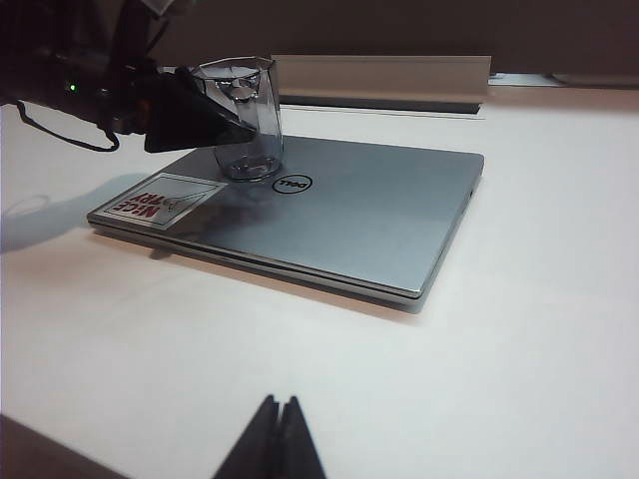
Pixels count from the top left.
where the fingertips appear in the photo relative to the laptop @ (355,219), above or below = below
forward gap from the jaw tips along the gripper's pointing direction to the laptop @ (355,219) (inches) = 10.5
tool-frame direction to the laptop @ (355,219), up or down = down
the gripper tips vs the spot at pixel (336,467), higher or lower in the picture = higher
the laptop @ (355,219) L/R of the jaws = right
